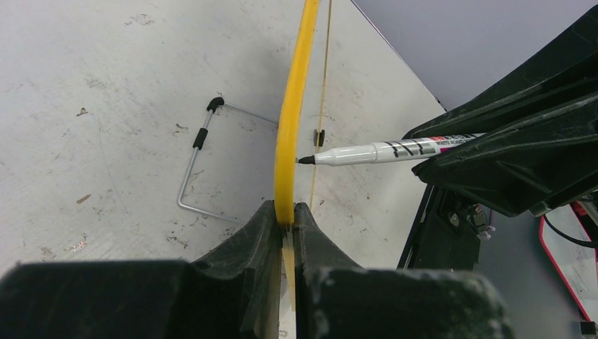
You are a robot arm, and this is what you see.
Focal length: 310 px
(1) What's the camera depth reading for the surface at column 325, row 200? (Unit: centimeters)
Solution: That's 43.4 centimeters.
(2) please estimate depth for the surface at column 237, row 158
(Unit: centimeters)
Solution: 38.1 centimeters from the camera.
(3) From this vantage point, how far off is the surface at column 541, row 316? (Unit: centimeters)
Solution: Looks like 63.6 centimeters.
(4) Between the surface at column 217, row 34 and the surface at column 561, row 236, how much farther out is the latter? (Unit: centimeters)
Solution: Something like 40.9 centimeters.
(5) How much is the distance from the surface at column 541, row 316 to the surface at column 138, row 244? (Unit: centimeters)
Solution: Looks like 78.7 centimeters.
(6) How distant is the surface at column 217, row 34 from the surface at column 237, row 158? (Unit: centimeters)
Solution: Straight line: 19.9 centimeters.
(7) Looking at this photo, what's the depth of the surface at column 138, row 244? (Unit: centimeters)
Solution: That's 28.5 centimeters.
